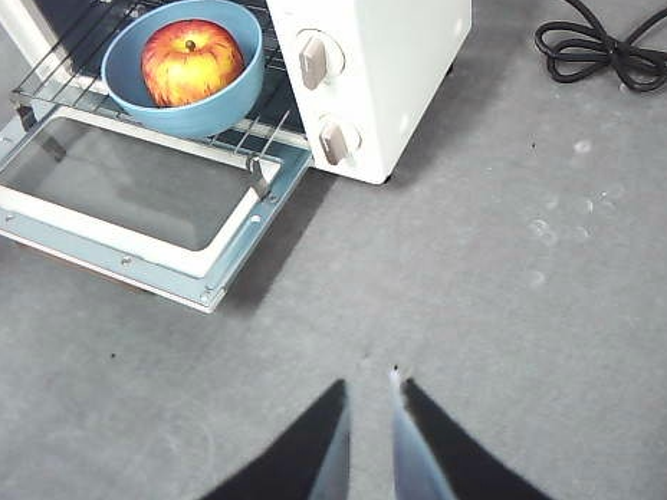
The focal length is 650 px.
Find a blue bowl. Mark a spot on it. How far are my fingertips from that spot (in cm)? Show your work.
Where the fingertips would meet: at (375, 394), depth: about 13.4 cm
Blue bowl: at (213, 114), depth: about 45.4 cm
Forward = object depth - fingertip depth = 45.4 - 13.4 = 32.0 cm
Right of the fingertips: about -11.4 cm
Down from the fingertips: about -13.5 cm
Distance = sqrt(forward^2 + right^2 + down^2) = sqrt(32.0^2 + (-11.4)^2 + (-13.5)^2) = 36.6 cm
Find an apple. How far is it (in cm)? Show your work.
Position in the image: (190, 56)
Edges: (143, 75), (235, 44)
Span in the image = sqrt((235 - 143)^2 + (75 - 44)^2) = 97 px
Real span: about 6.8 cm
Depth = focal length * real span / span in the image = 650 * 6.8 / 97 = 45.6 cm
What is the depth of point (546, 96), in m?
0.596
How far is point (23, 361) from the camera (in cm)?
50.8
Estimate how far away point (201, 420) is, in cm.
46.4
